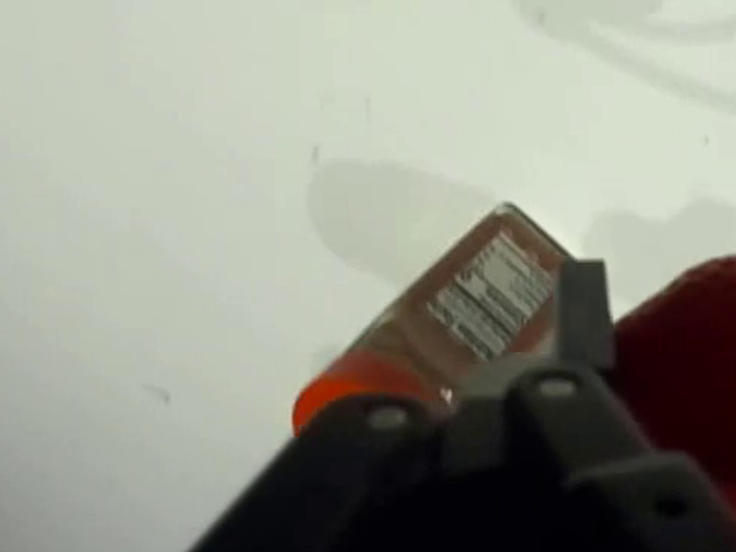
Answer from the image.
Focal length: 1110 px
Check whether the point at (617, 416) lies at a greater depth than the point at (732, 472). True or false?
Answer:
false
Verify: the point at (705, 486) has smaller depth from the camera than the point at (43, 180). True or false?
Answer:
true
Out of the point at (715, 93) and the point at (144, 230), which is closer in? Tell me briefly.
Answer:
It's the point at (715, 93).
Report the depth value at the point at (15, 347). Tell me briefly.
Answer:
It's 0.602 metres away.
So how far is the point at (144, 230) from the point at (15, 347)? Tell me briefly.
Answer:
~0.137 metres
